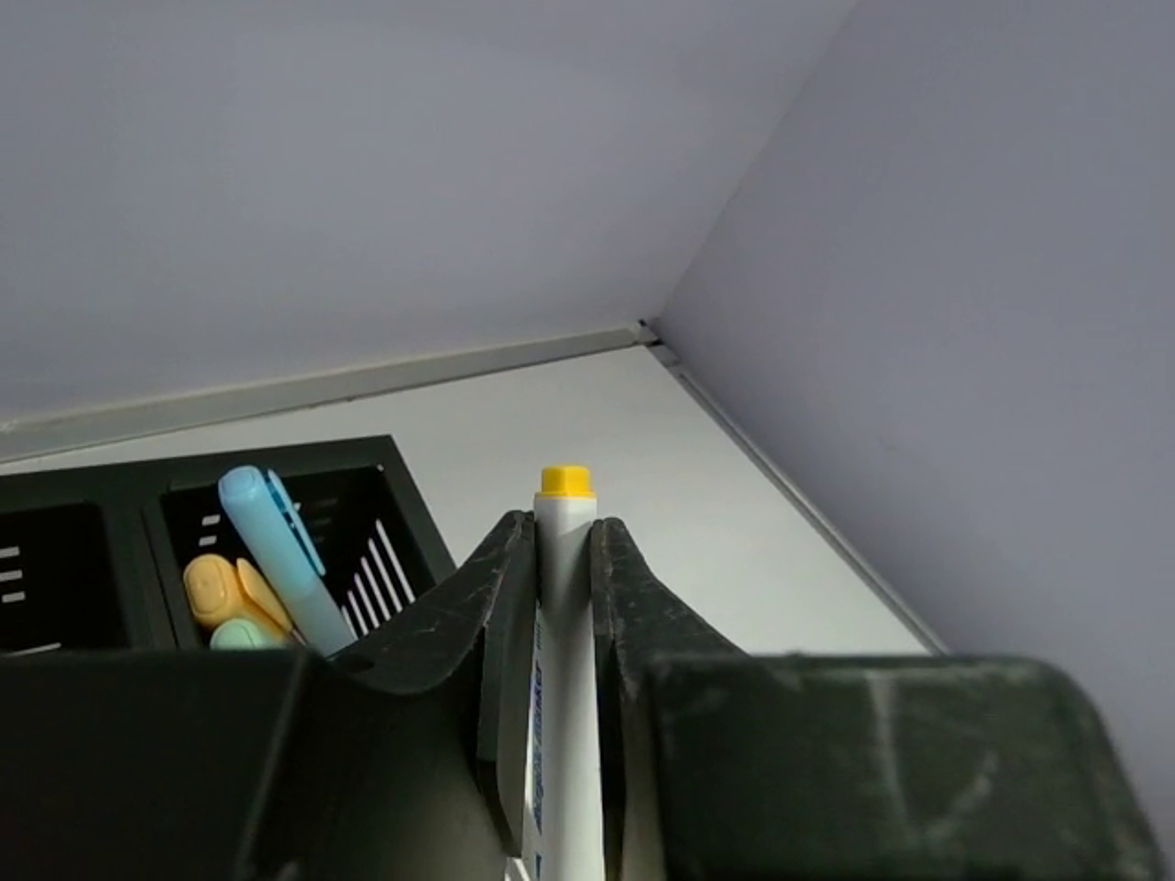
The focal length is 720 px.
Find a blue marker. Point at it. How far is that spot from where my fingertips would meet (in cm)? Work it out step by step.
Where the fingertips would meet: pixel (564, 529), depth: about 14.9 cm
Blue marker: pixel (254, 500), depth: about 22.6 cm
Ahead = object depth - fingertip depth = 22.6 - 14.9 = 7.7 cm
Right of the fingertips: about -10.1 cm
Down from the fingertips: about -0.1 cm
Total distance = sqrt(ahead^2 + right^2 + down^2) = sqrt(7.7^2 + (-10.1)^2 + (-0.1)^2) = 12.7 cm
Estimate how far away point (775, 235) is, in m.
0.653
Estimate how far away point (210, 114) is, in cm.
33.2
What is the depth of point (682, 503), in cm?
55.1
